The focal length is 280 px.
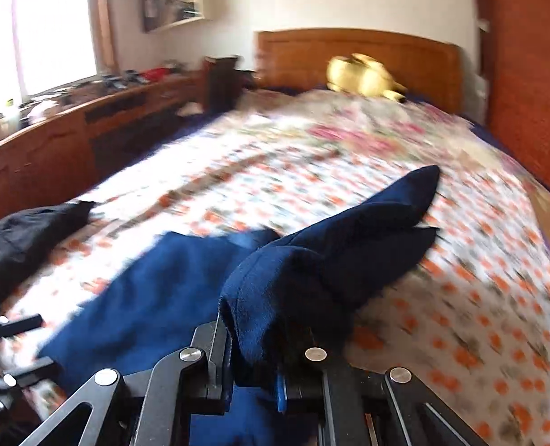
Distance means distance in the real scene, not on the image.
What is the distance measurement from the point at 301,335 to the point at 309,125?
124.5 centimetres

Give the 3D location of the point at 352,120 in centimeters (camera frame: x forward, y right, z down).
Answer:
(123.6, 37.3, -48.8)

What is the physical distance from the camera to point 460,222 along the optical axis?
0.508m

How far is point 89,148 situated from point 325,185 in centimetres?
114.5

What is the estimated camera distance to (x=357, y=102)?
54.37 inches

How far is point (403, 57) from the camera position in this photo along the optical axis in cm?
139.6

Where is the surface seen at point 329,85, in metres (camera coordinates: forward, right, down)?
(1.483, 0.332, -0.812)

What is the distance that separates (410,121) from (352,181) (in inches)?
32.20

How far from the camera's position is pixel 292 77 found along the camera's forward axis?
1.652m

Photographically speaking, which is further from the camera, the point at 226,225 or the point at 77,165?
the point at 77,165

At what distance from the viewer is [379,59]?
4.759 feet

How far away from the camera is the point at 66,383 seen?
21.3 centimetres

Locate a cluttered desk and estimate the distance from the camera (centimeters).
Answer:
[29, 150], 77.5 centimeters

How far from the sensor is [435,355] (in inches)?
10.74

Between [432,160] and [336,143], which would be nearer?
[432,160]

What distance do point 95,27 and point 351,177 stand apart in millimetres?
2024

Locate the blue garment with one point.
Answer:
[343,239]

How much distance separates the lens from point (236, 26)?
1615mm

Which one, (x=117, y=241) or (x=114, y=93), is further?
(x=114, y=93)
